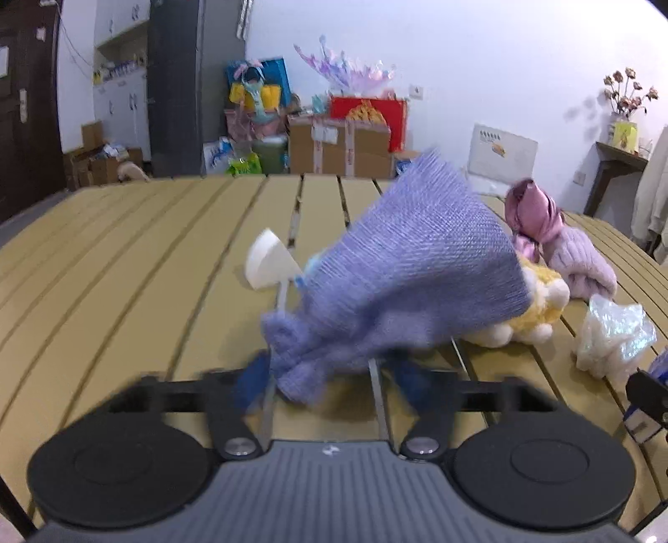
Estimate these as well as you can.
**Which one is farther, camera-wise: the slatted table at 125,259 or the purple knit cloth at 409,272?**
Probably the slatted table.

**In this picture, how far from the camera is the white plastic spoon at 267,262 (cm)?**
Roughly 22.8 cm from the viewpoint.

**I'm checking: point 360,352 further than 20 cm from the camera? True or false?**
false

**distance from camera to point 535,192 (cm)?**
Approximately 22.0 cm.

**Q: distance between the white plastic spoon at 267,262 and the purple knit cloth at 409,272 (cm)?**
Roughly 13.7 cm in a straight line.

